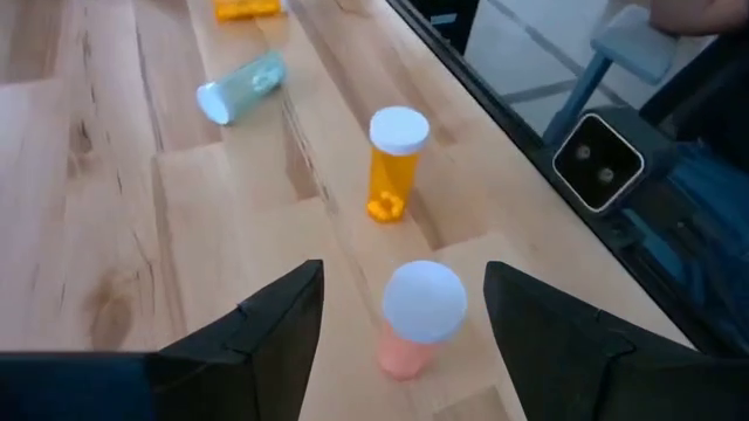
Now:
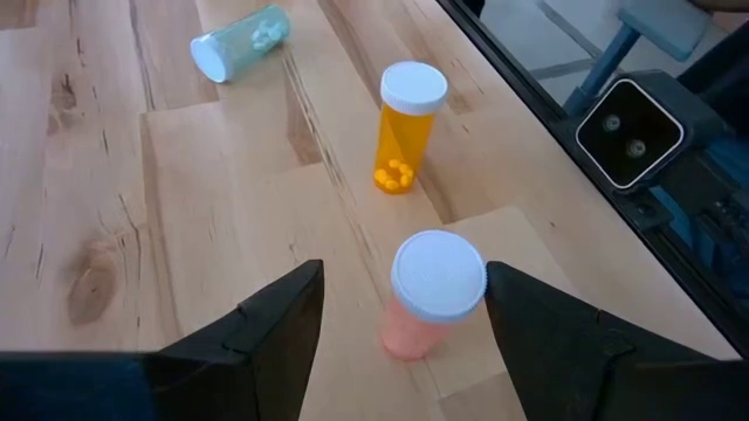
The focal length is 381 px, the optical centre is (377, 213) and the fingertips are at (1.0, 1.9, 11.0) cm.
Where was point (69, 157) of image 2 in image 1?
[87, 199]
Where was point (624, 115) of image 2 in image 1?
[593, 145]
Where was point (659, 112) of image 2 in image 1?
[622, 143]
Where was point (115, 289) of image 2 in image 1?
[132, 320]
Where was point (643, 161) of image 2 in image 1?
[612, 187]
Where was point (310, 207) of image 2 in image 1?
[309, 239]
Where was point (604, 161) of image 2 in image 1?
[579, 187]
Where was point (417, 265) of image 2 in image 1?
[407, 288]
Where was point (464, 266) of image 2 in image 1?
[449, 290]
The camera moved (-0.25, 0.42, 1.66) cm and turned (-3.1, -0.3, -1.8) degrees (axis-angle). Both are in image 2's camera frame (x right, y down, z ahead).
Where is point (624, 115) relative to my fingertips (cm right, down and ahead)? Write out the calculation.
Same point in image 1: (593, 145)
Lens distortion: small
Without the rotation = (593, 145) rotated by (3.1, 0.3, 1.8) degrees = (600, 130)
Parallax in x = 600 - 624 = -24 px
Pixels from centre = 600 - 377 = 223 px
Depth = (focal length · move right - pixels from centre · move ahead) / parallax = (381 · (-0.25) - 223 · 1.66) / (-24) = (-95.25 - 370.18) / (-24) = -465.43 / (-24) = 19.4 cm
Right of the camera ≈ 12.8 cm
Down from the camera ≈ -5.1 cm
Offset = (right, down, depth) - fingertips = (12.8, -5.1, 19.4) - (1.0, 1.9, 11.0) = (11.8, -7.0, 8.4) cm
Between the fingers? no
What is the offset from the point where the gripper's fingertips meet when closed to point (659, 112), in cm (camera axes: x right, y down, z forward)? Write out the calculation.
Same point in image 1: (622, 143)
Lens distortion: small
Without the rotation = (622, 143) rotated by (3.1, 0.3, 1.8) degrees = (630, 129)
Parallax in x = 630 - 659 = -29 px
Pixels from centre = 630 - 377 = 253 px
Depth = (focal length · move right - pixels from centre · move ahead) / parallax = (381 · (-0.25) - 253 · 1.66) / (-29) = (-95.25 - 419.98) / (-29) = -515.23 / (-29) = 17.8 cm
Right of the camera ≈ 13.4 cm
Down from the camera ≈ -4.8 cm
Offset = (right, down, depth) - fingertips = (13.4, -4.8, 17.8) - (1.0, 1.9, 11.0) = (12.4, -6.7, 6.8) cm
Between the fingers? no
